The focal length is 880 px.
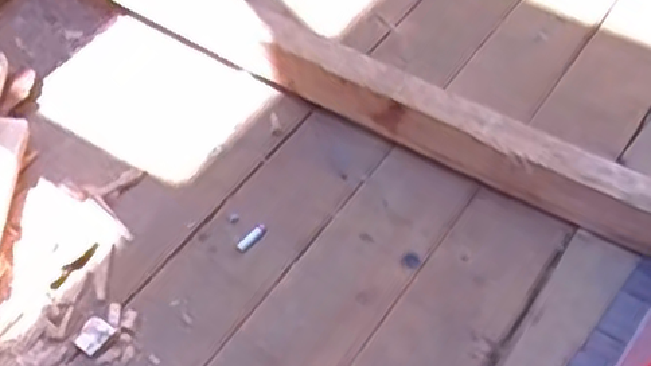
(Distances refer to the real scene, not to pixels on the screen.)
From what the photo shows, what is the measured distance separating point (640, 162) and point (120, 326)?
18.85 inches

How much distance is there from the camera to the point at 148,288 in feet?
2.269

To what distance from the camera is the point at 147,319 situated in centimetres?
67.5

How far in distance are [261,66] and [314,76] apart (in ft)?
0.223

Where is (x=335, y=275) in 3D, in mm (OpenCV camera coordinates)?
(8, 74, 707)

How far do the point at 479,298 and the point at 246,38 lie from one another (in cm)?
32.5

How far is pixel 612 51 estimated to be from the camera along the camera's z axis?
0.848 meters

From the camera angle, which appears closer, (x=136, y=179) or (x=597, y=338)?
(x=597, y=338)

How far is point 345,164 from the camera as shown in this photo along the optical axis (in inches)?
30.67

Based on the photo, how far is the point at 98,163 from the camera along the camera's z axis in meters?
0.771

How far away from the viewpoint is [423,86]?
0.735m

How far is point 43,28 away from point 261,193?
31.8cm

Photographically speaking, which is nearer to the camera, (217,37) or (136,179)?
(136,179)

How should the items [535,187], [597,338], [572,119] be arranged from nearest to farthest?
[597,338]
[535,187]
[572,119]

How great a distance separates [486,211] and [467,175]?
0.120ft

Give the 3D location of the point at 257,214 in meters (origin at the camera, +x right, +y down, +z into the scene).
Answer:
(-0.057, 0.027, 0.737)

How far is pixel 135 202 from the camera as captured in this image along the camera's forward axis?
0.745 metres

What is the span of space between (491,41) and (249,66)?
242 mm

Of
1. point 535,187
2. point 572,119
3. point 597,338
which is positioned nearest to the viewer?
point 597,338

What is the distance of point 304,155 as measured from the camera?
0.784m

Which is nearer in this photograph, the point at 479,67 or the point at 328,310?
the point at 328,310

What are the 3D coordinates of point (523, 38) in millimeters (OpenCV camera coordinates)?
(200, -145, 886)

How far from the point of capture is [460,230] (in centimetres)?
72.9
